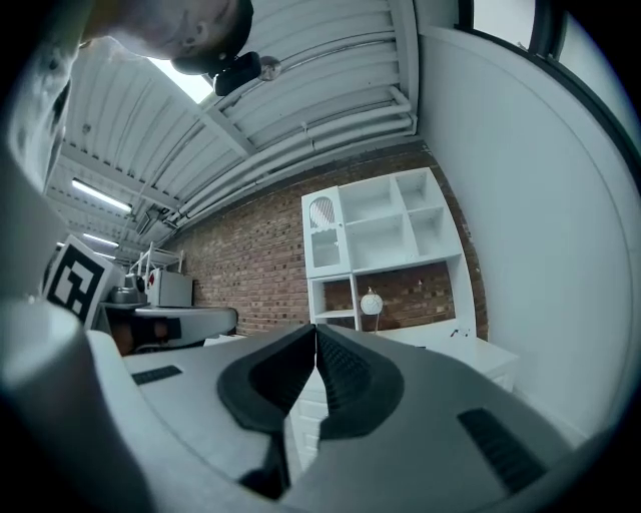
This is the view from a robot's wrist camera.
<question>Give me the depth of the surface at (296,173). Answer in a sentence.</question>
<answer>The camera is 1.73 m from the surface at (296,173).</answer>
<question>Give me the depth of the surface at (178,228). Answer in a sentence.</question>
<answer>The camera is 2.64 m from the surface at (178,228).</answer>
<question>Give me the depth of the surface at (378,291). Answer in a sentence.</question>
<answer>The camera is 1.11 m from the surface at (378,291).</answer>
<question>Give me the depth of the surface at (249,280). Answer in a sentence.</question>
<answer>The camera is 1.59 m from the surface at (249,280).</answer>
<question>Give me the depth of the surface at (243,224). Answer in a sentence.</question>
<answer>The camera is 1.84 m from the surface at (243,224).</answer>
